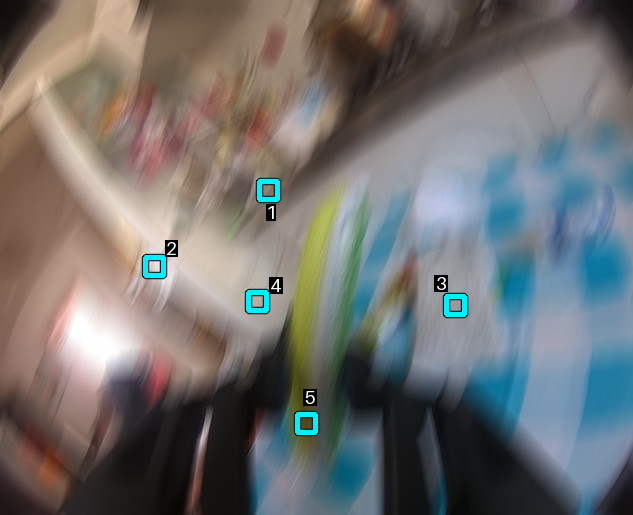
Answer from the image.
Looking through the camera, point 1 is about 63.7 cm away.
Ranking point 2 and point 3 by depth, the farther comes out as point 2.
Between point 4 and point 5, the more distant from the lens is point 4.
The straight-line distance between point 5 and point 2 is 75.2 cm.
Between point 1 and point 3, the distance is 56.4 cm.
